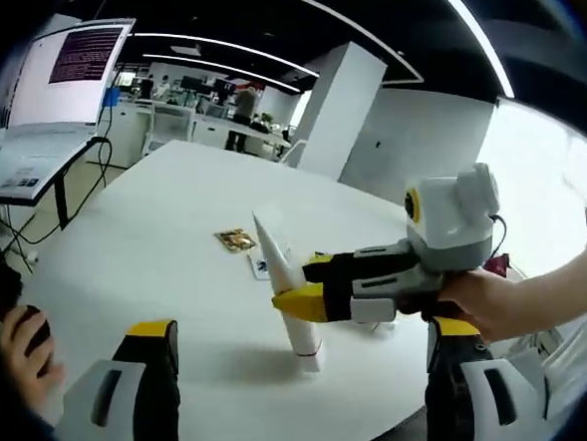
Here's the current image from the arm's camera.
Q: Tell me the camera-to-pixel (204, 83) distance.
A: 458.3 cm
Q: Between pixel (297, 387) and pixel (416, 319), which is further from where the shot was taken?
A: pixel (416, 319)
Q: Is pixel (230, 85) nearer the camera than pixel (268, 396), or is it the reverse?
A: pixel (268, 396)
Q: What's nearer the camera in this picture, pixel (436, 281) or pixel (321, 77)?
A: pixel (436, 281)
